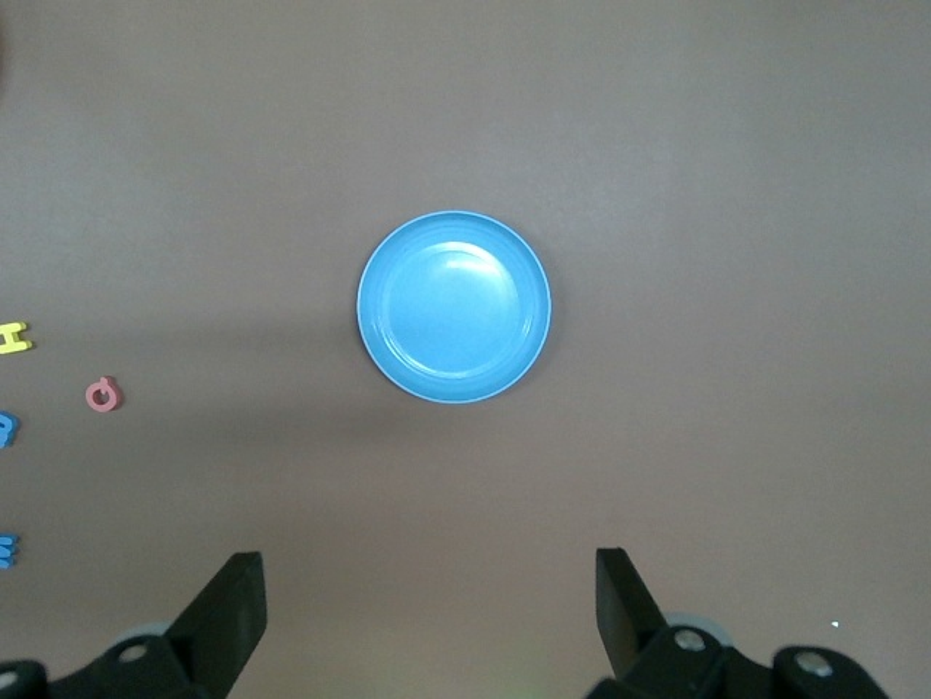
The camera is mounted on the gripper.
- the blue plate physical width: 20cm
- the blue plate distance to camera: 59cm
